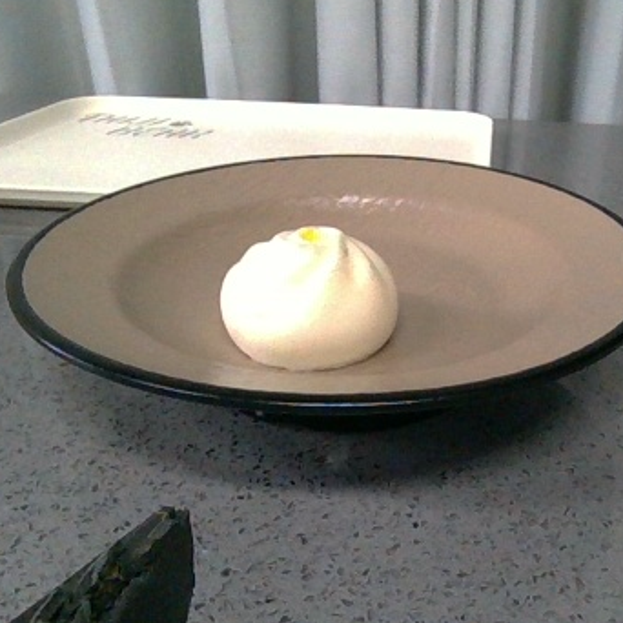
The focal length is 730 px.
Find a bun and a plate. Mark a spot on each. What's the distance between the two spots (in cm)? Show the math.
Bun: at (310, 299), depth: about 21.8 cm
Plate: at (521, 268), depth: about 29.1 cm
Gap in the image plane: about 7.7 cm
Depth gap = 29.1 - 21.8 = 7.3 cm
Total distance = sqrt(gap in the image plane^2 + depth gap^2) = sqrt(7.7^2 + 7.3^2) = 10.6 cm
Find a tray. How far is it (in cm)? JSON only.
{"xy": [50, 150], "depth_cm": 56.3}
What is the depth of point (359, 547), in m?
0.198
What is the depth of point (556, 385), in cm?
27.2
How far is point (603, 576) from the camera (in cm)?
19.0
